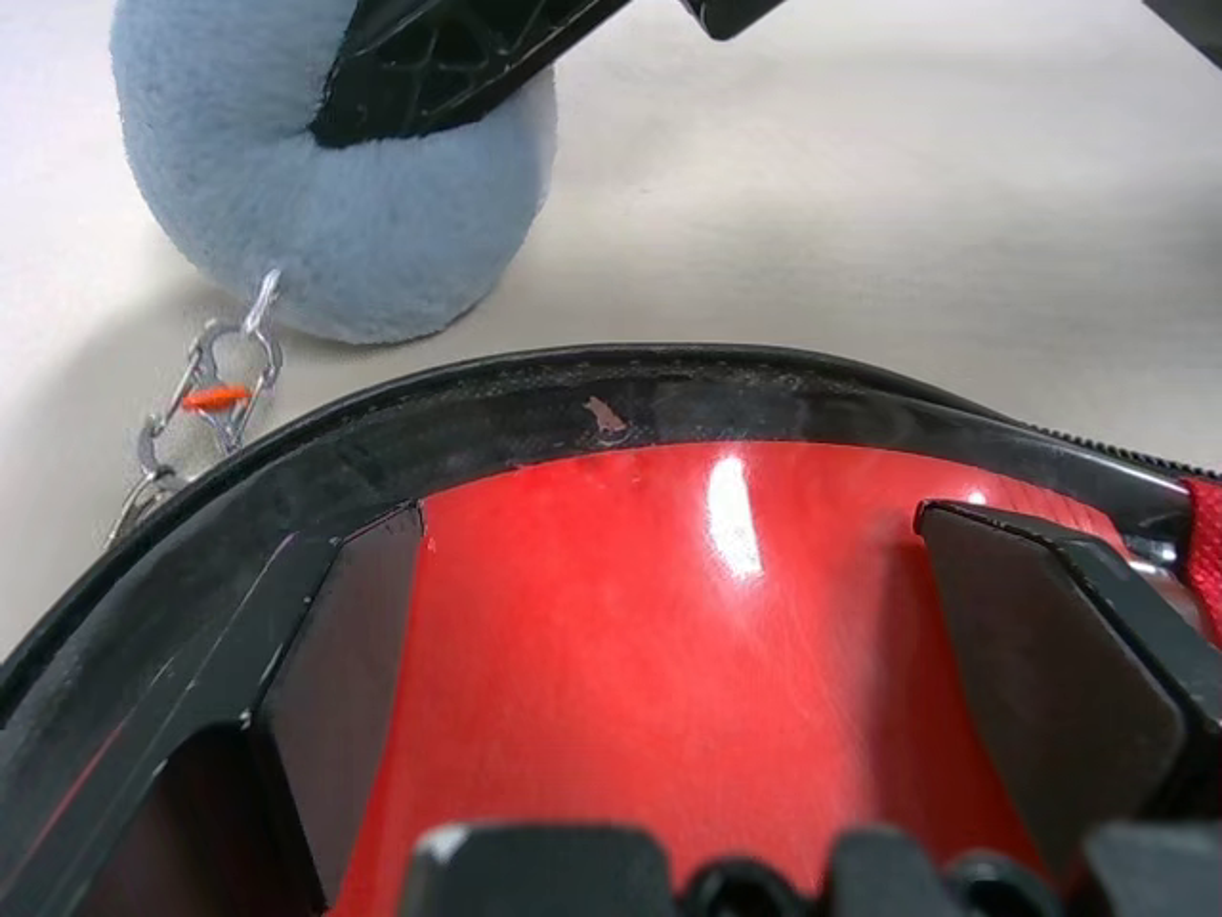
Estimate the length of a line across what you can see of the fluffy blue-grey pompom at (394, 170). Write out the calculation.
Physical span ≈ 7.7 cm
Opposite edges: (134, 170), (548, 170)
Apparent span = 548 − 134 = 414 px
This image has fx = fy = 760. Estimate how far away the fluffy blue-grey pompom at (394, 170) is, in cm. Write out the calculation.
Depth = focal length × physical span ÷ apparent span = 760 × 7.7 ÷ 414 = 14.1 cm
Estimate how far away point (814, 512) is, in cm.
11.4
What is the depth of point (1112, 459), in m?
0.117
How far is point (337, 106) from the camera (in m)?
0.125
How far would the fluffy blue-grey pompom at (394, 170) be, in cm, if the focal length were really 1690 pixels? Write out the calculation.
Depth = focal length × physical span ÷ apparent span = 1690 × 7.7 ÷ 414 = 31.4 cm
